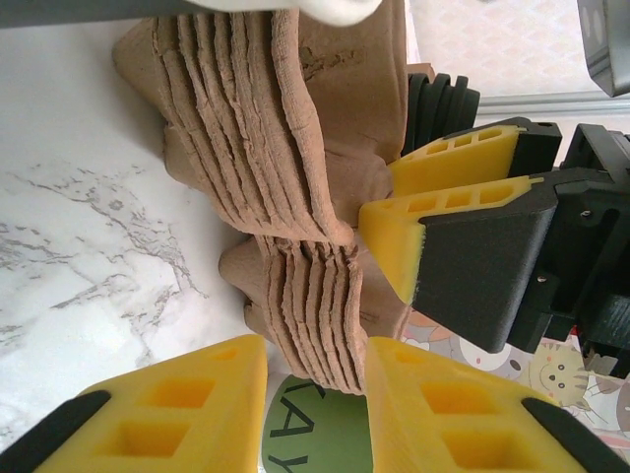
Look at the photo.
the depth at the spot at 174,199? [m]
Answer: Approx. 0.172 meters.
the depth at the spot at 95,374? [m]
Answer: Approx. 0.142 meters.
the depth at the spot at 534,44? [m]
Answer: Approx. 0.662 meters.
the depth at the spot at 147,381? [m]
Answer: Approx. 0.068 meters.
the depth at the spot at 290,235? [m]
Answer: Approx. 0.134 meters.
the depth at the spot at 81,98? [m]
Answer: Approx. 0.129 meters.
